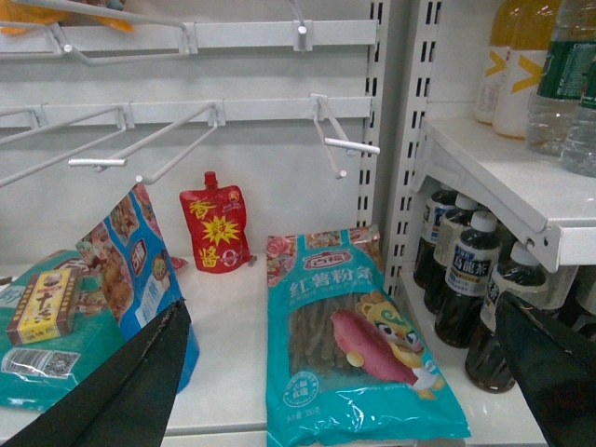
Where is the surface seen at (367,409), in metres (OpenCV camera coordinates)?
(0.062, 0.177, 0.371)

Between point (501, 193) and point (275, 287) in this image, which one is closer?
point (501, 193)

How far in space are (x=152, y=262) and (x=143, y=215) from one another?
0.170 ft

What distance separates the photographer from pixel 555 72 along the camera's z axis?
0.379m

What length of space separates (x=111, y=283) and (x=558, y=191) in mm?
405

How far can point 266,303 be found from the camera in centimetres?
57.0

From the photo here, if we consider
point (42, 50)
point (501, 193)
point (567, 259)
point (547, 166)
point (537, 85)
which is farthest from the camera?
point (42, 50)

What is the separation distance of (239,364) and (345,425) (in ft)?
0.522

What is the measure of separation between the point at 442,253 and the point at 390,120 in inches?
9.24

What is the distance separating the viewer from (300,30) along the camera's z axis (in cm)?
48.0

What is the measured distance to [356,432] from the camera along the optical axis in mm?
364

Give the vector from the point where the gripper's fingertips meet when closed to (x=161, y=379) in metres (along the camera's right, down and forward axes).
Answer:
(-0.041, 0.010, -0.018)

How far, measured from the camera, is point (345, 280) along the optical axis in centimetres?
53.1

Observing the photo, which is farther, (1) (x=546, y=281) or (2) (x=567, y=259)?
(1) (x=546, y=281)

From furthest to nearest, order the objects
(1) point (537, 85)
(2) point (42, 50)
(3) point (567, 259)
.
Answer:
(2) point (42, 50)
(1) point (537, 85)
(3) point (567, 259)

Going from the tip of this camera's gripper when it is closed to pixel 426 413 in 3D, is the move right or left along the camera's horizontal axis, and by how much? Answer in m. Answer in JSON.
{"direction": "right", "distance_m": 0.111}

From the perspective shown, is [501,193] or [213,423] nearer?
[501,193]

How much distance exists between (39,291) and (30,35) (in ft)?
1.063

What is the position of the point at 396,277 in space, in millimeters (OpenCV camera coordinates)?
(182, 91, 745)

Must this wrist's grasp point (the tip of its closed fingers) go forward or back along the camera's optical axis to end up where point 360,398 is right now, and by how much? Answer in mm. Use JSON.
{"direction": "forward", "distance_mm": 277}

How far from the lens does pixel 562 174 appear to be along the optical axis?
0.362 metres

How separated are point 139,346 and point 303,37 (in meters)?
0.500

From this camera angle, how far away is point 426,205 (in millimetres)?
625

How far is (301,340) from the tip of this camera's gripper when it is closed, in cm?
37.8

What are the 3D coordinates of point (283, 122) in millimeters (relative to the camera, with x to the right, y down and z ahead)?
(-33, -171, 576)

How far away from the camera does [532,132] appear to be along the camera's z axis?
0.420 meters

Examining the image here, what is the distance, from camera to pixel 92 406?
6.4cm
